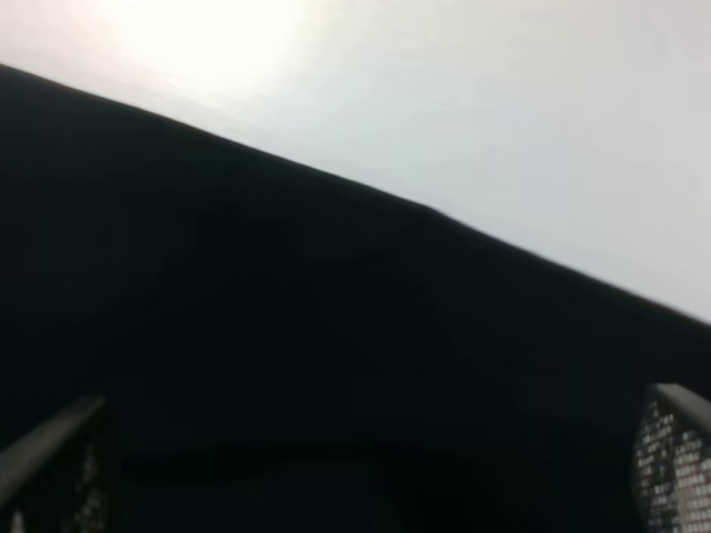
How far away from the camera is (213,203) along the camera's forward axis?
0.208 meters

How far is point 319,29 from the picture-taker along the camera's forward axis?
20.7cm

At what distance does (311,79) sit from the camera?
8.18 inches

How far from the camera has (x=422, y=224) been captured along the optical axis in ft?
0.665

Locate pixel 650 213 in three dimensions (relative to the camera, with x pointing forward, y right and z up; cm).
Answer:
(19.8, 8.5, 1.6)

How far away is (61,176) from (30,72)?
3.5cm

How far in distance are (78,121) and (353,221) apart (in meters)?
0.091

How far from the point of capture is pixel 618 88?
197 mm

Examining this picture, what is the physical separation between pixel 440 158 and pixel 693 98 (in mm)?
73

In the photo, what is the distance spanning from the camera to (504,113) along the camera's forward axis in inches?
7.90

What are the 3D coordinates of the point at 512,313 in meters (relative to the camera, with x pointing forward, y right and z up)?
(0.202, 0.046, -0.014)

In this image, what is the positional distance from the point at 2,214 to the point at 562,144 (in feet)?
0.566

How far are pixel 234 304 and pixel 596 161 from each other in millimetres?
116

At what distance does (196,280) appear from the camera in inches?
8.28

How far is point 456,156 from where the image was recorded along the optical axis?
0.202 m

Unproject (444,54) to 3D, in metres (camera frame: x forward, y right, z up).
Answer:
(0.202, 0.026, 0.063)

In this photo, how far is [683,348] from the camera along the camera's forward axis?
19.7cm

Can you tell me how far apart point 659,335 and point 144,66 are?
176mm
